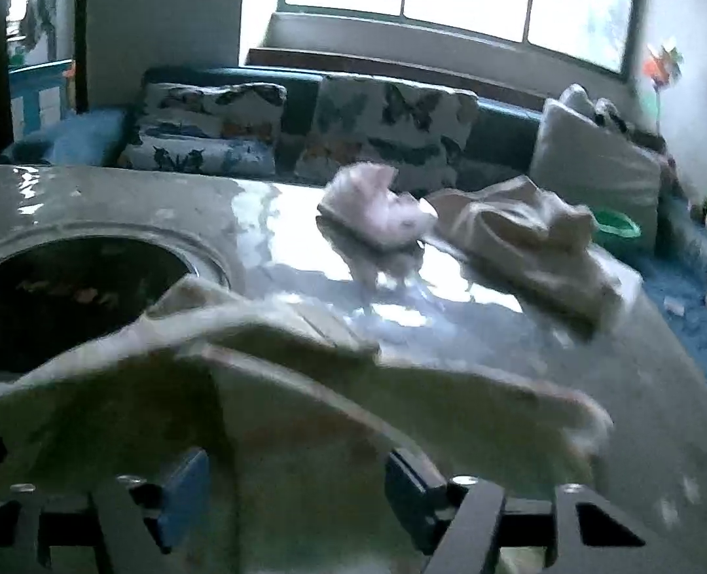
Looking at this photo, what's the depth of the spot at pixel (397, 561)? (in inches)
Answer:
About 6.9 in.
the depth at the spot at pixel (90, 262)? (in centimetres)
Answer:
About 41.6 cm.
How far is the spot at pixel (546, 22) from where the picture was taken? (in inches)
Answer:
About 92.4 in.
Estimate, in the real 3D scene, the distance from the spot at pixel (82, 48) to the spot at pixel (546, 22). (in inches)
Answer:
About 96.4 in.
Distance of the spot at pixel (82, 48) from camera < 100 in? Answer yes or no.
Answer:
Yes.
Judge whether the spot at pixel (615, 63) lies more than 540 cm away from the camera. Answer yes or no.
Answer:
No.
